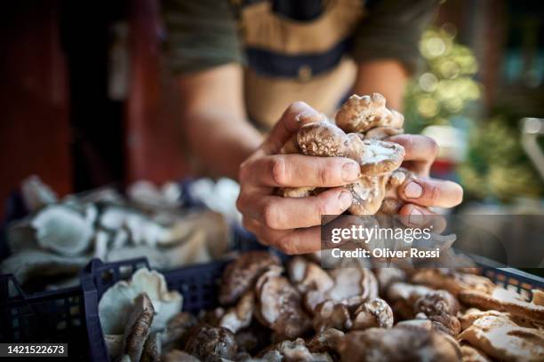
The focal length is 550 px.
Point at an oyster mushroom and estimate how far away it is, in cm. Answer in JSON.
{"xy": [127, 298], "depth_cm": 48.6}
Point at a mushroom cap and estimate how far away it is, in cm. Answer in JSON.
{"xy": [367, 114], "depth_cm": 42.0}
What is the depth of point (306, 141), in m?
0.410
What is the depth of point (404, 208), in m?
0.427
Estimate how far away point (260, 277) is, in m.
0.521
